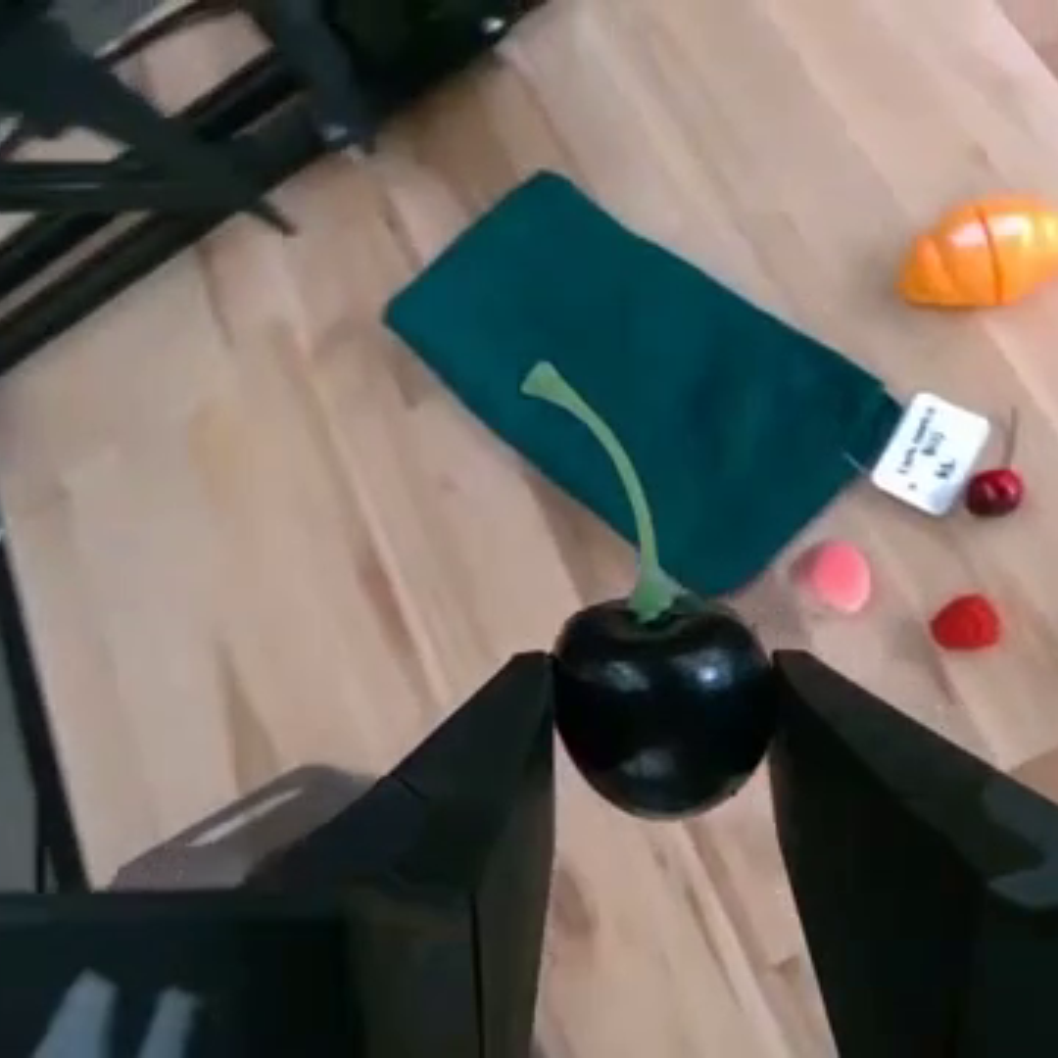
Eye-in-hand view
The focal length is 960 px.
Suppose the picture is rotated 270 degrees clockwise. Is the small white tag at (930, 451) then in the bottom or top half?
top
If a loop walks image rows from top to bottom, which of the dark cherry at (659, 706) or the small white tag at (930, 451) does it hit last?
the dark cherry
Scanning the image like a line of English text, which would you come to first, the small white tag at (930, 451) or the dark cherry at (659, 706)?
the dark cherry
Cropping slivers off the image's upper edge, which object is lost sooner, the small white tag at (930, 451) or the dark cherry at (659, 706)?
the small white tag
